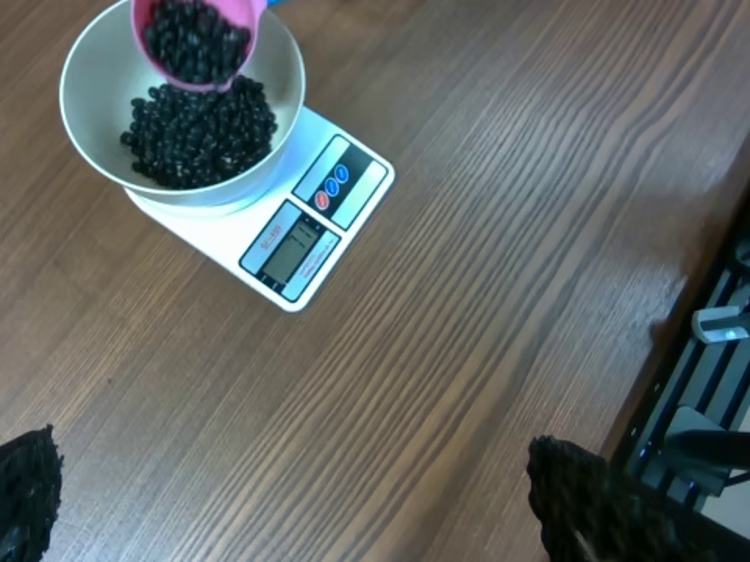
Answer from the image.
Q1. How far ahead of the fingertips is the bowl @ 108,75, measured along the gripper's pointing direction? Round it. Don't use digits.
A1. Thirteen inches

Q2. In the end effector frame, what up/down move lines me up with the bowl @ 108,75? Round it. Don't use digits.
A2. Up: two inches

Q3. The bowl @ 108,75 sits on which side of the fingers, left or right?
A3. Left

